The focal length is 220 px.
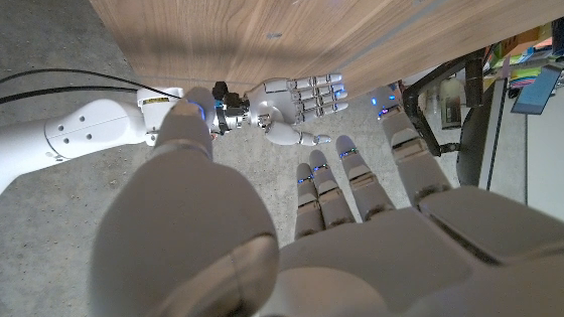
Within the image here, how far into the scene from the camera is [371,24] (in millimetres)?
393

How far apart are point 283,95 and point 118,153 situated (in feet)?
2.088

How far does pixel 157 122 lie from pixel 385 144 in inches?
43.51

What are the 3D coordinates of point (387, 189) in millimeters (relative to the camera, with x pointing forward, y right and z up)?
(1183, 562, -155)

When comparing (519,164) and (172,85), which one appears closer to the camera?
(172,85)

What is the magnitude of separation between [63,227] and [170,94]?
653 mm

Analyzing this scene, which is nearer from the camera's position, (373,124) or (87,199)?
(87,199)

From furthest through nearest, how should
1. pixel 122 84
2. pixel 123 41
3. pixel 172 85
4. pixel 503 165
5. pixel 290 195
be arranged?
pixel 503 165 > pixel 290 195 > pixel 122 84 > pixel 172 85 > pixel 123 41

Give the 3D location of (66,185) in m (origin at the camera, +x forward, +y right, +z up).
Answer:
(0.689, -0.662, -0.078)

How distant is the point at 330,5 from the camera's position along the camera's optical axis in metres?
0.337

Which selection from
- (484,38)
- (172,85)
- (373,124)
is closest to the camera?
(484,38)

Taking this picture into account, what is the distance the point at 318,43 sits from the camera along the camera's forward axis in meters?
0.449

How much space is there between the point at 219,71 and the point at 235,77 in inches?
2.26

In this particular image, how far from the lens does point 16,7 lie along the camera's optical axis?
655mm

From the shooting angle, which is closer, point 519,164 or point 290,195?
point 290,195

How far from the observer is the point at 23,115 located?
2.212ft

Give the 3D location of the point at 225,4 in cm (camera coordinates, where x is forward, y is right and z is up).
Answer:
(32.3, -8.0, 19.9)

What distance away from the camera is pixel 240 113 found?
0.380 metres

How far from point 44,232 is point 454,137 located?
189.2 centimetres

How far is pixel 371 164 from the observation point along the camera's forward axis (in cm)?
114.0

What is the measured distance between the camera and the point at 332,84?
0.447 metres

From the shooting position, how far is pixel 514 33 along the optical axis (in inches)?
17.54

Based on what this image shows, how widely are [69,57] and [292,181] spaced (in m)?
0.834
